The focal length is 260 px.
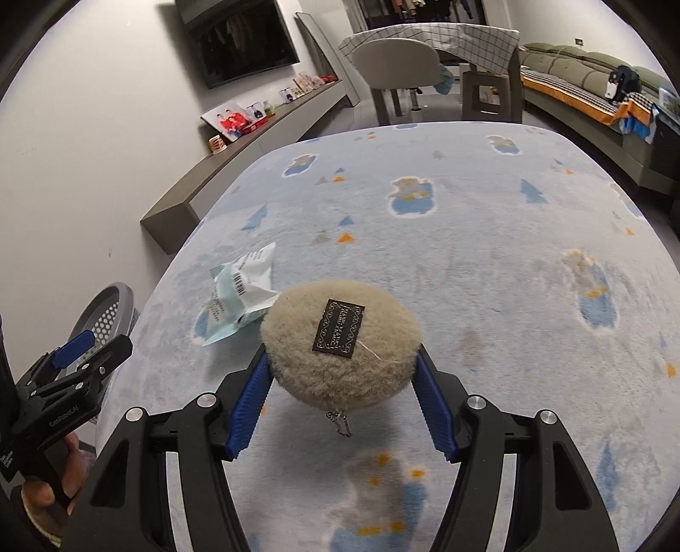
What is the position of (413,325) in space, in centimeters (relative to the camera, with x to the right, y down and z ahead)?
(3.1, 1.6, 11.1)

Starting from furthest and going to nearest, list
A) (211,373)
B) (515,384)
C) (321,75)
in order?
(321,75) > (211,373) > (515,384)

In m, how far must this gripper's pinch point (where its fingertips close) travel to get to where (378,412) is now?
0.05

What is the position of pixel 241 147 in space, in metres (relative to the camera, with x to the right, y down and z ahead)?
(-0.424, -0.602, 0.931)

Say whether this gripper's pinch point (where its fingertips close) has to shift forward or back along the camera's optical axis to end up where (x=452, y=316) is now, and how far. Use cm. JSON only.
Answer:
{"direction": "forward", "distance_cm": 4.4}

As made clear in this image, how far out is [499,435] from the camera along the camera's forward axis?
0.06 metres

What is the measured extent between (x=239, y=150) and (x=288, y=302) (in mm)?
1080

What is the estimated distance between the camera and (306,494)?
12.1 cm

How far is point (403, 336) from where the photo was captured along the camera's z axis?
0.10m

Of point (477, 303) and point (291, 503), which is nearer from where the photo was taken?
point (291, 503)

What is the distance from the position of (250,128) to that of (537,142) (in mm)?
1277

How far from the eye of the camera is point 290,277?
0.24 meters

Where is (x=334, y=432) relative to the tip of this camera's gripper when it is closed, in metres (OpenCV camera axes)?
(-0.006, 0.052, 0.015)

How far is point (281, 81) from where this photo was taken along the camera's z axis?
166.4 cm

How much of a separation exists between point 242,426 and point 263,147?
1.29 meters

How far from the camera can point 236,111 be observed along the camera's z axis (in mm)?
1128

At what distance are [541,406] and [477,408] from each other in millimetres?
99

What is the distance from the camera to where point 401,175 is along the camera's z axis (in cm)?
31.3

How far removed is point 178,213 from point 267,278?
2.438 ft

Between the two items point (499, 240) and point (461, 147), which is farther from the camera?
point (461, 147)

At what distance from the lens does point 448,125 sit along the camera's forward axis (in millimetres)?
409

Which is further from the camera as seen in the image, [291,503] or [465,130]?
[465,130]

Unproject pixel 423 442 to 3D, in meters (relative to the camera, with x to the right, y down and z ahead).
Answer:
(0.048, 0.088, 0.127)

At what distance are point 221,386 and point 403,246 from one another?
0.19 metres

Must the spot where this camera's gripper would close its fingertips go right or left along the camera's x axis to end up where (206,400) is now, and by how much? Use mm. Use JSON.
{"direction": "left", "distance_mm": 45}

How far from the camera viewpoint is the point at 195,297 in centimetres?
26.5

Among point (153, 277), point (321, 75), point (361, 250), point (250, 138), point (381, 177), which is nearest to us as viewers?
point (361, 250)
